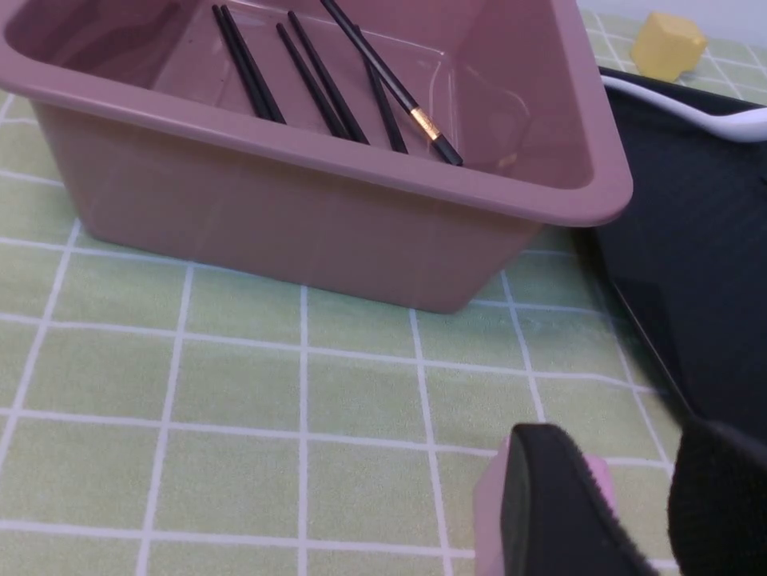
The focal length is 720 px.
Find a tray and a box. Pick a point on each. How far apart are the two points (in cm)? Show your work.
Tray: pixel (731, 304), depth ≈ 37.1 cm
Box: pixel (275, 224), depth ≈ 27.4 cm
Gap across the image ≈ 22.7 cm
Depth gap = 37.1 − 27.4 = 9.7 cm
Total distance = √(gap across the image² + depth gap²) = √(22.7² + 9.7²) = 24.7 cm
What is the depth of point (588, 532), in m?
0.08
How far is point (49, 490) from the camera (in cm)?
22.9
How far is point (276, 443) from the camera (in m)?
0.26
